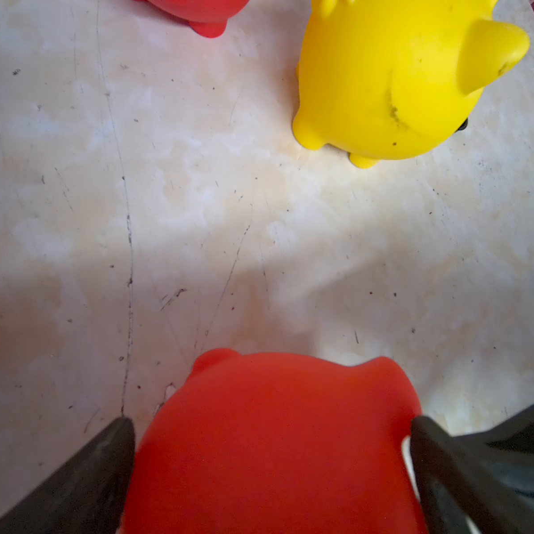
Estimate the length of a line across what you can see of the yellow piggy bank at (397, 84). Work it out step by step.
Actual size ≈ 10.2 cm
Endpoints: (299, 84), (489, 84)
Size in the image = 489 - 299 = 190 px
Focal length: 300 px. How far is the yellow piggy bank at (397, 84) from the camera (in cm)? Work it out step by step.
Depth = focal length * actual size / size in the image = 300 * 10.2 / 190 = 16.1 cm
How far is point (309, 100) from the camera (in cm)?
19.1
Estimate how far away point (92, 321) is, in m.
0.14
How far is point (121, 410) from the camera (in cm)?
14.3
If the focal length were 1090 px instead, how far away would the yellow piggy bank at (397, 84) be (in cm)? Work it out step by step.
Depth = focal length * actual size / size in the image = 1090 * 10.2 / 190 = 58.5 cm
